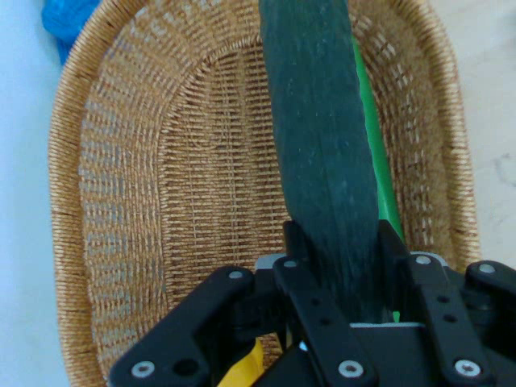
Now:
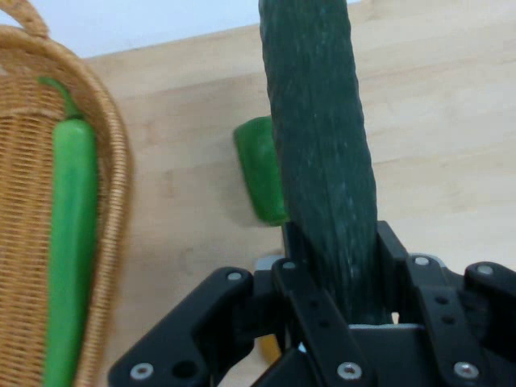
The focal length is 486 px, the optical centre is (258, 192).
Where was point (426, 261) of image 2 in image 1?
on the gripper
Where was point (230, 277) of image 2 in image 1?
on the gripper
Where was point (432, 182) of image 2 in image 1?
out of view
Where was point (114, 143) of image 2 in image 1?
[425, 26]
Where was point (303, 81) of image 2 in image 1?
moved
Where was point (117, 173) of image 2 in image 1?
[442, 62]
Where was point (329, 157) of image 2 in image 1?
moved
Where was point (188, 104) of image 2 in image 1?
out of view
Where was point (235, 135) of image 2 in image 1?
out of view
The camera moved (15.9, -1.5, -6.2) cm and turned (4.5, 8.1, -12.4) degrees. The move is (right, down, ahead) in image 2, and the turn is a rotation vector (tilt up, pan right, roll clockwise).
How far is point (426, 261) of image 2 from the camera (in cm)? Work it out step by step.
In image 1: it moves with the camera, so can't triangulate
Depth by eye ≈ 15.1 cm
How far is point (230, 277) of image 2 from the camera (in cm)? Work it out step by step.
In image 1: it moves with the camera, so can't triangulate
Depth by eye ≈ 14.4 cm
